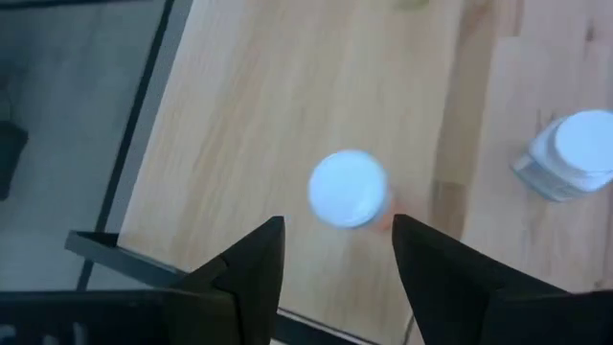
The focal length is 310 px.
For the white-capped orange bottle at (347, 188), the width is 28 millimetres.
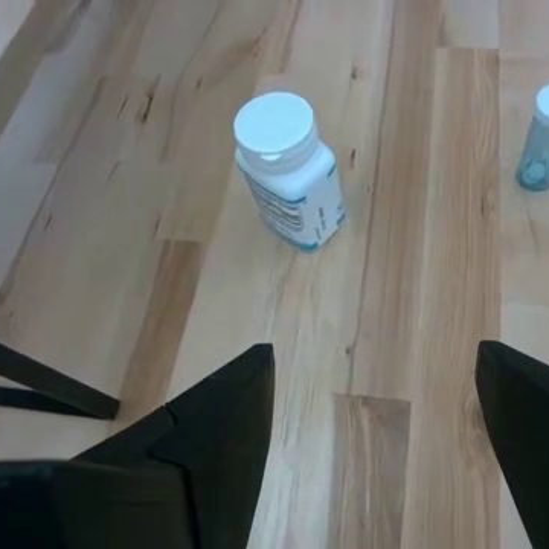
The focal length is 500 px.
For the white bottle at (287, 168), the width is 47 millimetres.
